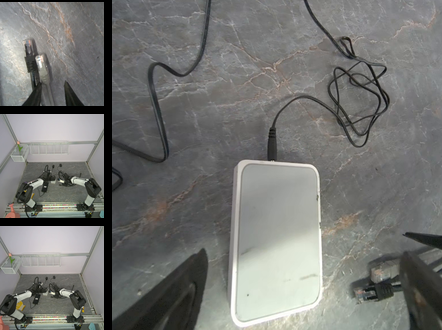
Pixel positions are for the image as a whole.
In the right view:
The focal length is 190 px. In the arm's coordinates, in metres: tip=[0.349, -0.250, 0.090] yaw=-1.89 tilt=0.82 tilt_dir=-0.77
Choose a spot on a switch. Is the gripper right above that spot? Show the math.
Switch: pixel (275, 239)
Where the gripper would land: (264, 248)
Error right in the image ≈ 0.008 m
Error up in the image ≈ 0.005 m
Image right, in the arm's axes = (cos(yaw), sin(yaw)) = (cos(-1.89), sin(-1.89)) = (-0.314, -0.949)
Image up, in the arm's axes = (-sin(yaw), cos(yaw)) = (0.949, -0.314)
Move = error right * image right + error up * image up = 0.008 * (-0.314, -0.949) + 0.005 * (0.949, -0.314) = (0.002, -0.009) m
Goal = tip + move = (0.349, -0.250) + (0.002, -0.009) = (0.351, -0.259) m
Distance to move = sqrt(0.002^2 + (-0.009)^2) = 0.009 m
Lined up (within 0.02 m)? 0.009 < 0.02, so yes
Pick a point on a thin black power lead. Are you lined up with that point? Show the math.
Thin black power lead: pixel (272, 141)
Where the gripper would land: (264, 248)
Error right in the image ≈ 0.004 m
Error up in the image ≈ 0.077 m
Image right, in the arm's axes = (cos(yaw), sin(yaw)) = (cos(-1.89), sin(-1.89)) = (-0.314, -0.949)
Image up, in the arm's axes = (-sin(yaw), cos(yaw)) = (0.949, -0.314)
Move = error right * image right + error up * image up = 0.004 * (-0.314, -0.949) + 0.077 * (0.949, -0.314) = (0.072, -0.028) m
Goal = tip + move = (0.349, -0.250) + (0.072, -0.028) = (0.421, -0.278) m
Distance to move = sqrt(0.072^2 + (-0.028)^2) = 0.077 m
Lined up (within 0.02 m)? 0.077 >= 0.02, so no
